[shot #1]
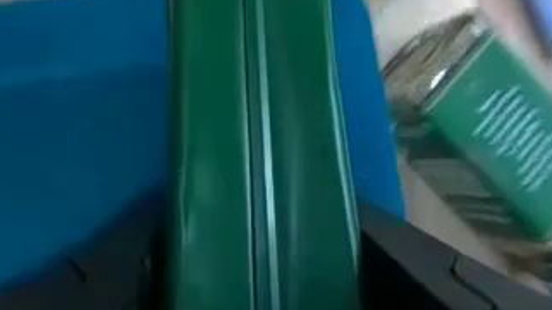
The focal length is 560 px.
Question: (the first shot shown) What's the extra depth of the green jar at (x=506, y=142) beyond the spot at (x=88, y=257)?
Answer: 12.7 cm

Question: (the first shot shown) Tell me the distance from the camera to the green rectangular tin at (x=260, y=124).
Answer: 8.2 cm

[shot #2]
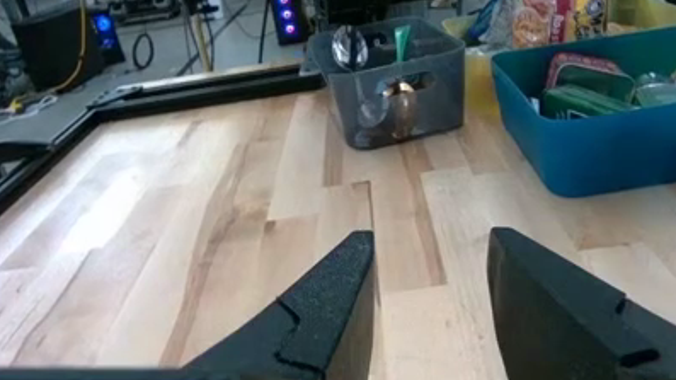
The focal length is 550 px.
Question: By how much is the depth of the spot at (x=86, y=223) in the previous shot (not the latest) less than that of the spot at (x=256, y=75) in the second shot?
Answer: 60.4 cm

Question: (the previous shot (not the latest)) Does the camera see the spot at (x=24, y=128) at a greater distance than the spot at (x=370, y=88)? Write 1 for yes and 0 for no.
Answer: 1

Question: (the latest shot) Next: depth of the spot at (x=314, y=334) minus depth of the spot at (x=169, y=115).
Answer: -68.3 cm

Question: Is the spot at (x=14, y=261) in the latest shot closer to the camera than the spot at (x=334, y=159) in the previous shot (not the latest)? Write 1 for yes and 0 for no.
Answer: 0

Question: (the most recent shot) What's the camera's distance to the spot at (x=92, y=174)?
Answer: 61.3 cm

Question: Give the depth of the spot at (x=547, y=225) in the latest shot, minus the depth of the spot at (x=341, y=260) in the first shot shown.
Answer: 30.2 cm

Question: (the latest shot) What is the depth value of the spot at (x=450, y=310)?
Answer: 32.7 cm

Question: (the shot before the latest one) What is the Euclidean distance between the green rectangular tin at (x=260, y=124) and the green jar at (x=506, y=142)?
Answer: 14.2 cm

